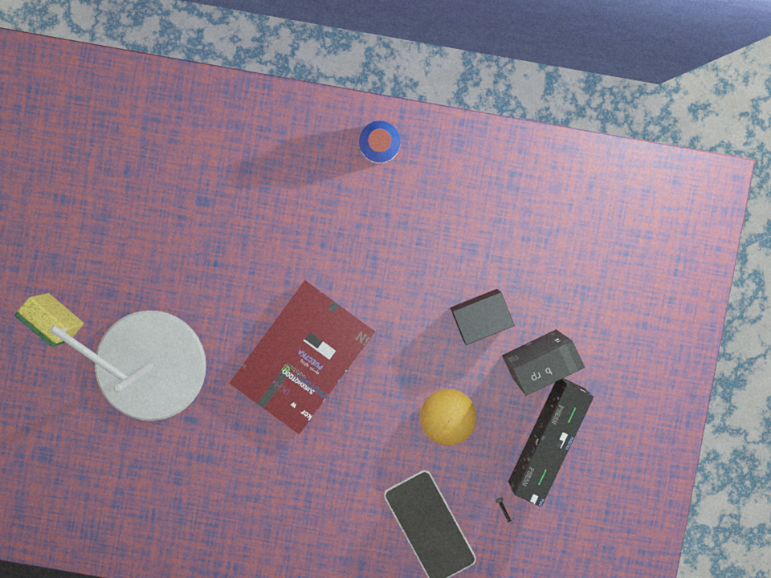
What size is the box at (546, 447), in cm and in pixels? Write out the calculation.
Actual size ≈ 16.9 cm
Edge pixels: (523, 498), (576, 384)
Size in the image = sqrt((576 - 523)^2 + (498 - 384)^2) = 126 px
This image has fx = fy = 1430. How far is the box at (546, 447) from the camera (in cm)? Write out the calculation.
Distance = focal length * actual size / size in the image = 1430 * 16.9 / 126 = 191.8 cm
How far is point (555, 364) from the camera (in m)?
1.835
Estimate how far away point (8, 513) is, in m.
2.020
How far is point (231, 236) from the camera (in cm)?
199.8
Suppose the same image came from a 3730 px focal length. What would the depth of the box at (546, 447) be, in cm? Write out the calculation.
Distance = focal length * actual size / size in the image = 3730 * 16.9 / 126 = 500.3 cm
